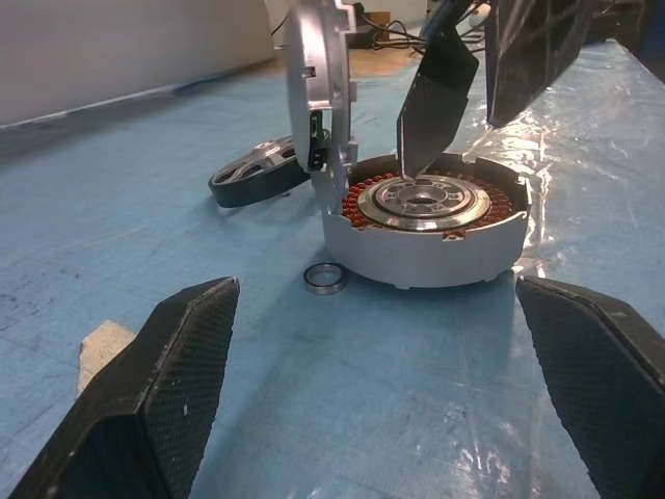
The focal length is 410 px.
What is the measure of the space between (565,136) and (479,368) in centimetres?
27.8

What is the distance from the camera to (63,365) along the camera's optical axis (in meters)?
0.150

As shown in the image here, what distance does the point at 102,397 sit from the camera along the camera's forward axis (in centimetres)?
6.0

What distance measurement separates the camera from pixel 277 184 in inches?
9.13

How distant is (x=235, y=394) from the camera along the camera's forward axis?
0.133 meters

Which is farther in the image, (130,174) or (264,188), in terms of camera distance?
(130,174)

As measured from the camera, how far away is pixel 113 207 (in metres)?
0.274

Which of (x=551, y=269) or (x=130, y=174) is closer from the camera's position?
(x=551, y=269)

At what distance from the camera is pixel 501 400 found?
0.126 meters

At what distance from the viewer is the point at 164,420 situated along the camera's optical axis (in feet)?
0.209

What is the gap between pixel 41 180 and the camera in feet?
1.117

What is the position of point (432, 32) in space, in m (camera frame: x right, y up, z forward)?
(0.044, 0.096, 0.179)

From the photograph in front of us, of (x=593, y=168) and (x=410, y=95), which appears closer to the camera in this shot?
(x=410, y=95)

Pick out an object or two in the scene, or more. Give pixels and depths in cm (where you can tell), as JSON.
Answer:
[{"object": "motor housing", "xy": [427, 225], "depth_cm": 16.4}, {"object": "spoked rotor", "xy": [253, 177], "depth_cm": 22.8}, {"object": "tiny thin ring", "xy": [325, 278]}]

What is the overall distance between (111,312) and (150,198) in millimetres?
127

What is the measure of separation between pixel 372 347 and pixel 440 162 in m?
0.110

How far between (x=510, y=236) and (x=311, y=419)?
97 mm

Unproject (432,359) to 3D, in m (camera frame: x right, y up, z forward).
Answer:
(0.034, -0.037, 0.141)
